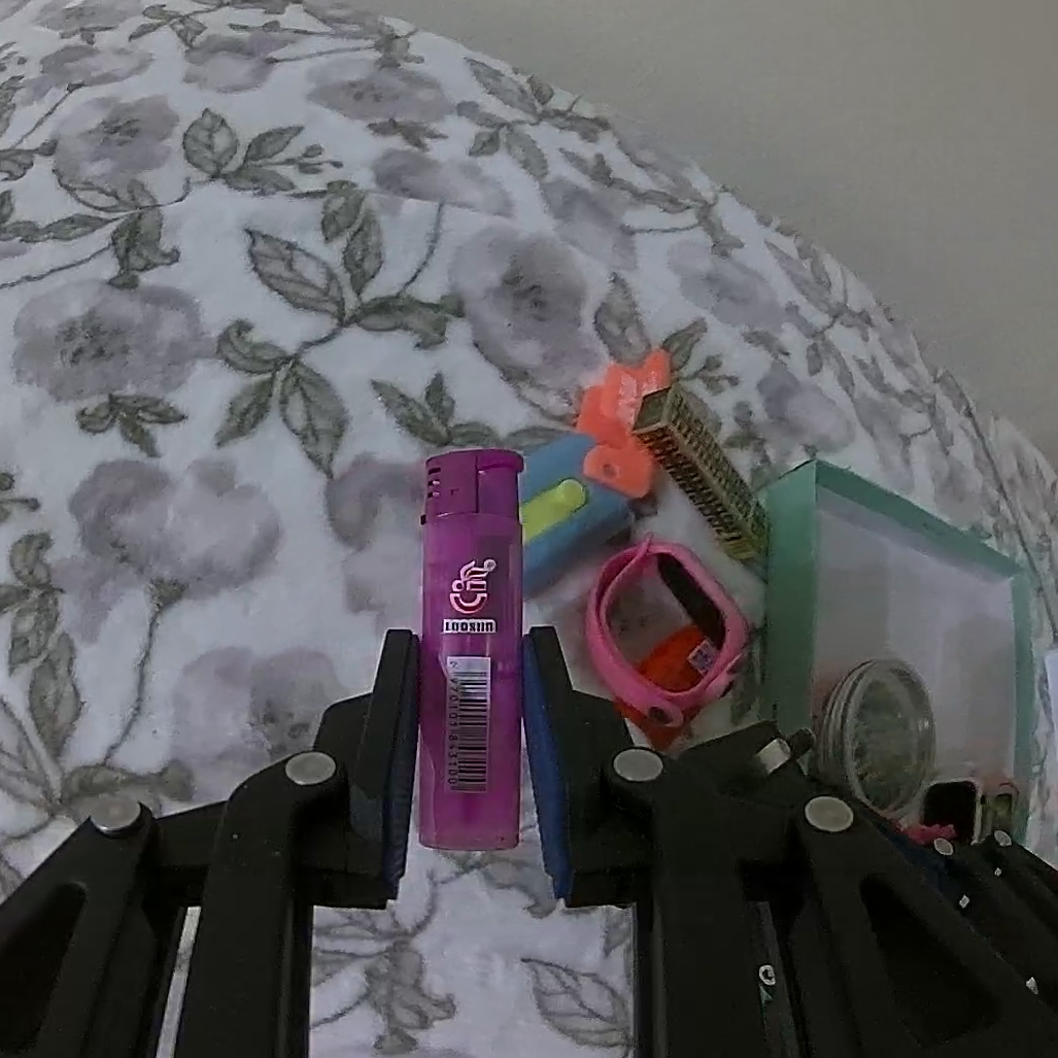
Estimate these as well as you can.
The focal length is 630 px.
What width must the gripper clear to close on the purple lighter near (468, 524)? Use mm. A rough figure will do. approx. 19 millimeters
